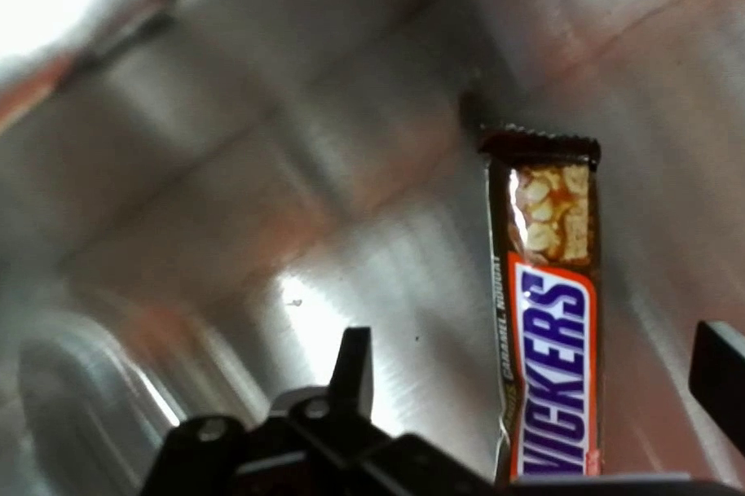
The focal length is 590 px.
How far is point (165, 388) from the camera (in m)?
0.18
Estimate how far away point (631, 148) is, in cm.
18.0
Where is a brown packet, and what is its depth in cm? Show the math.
Position in the image: (543, 211)
Edges: (495, 305), (598, 300)
Size in the image = √((598 − 495)² + (305 − 300)²) = 103 px
True size ≈ 2.9 cm
Distance from the camera = focal length × true size ÷ size in the image = 590 × 2.9 ÷ 103 = 16.6 cm
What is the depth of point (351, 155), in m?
0.19
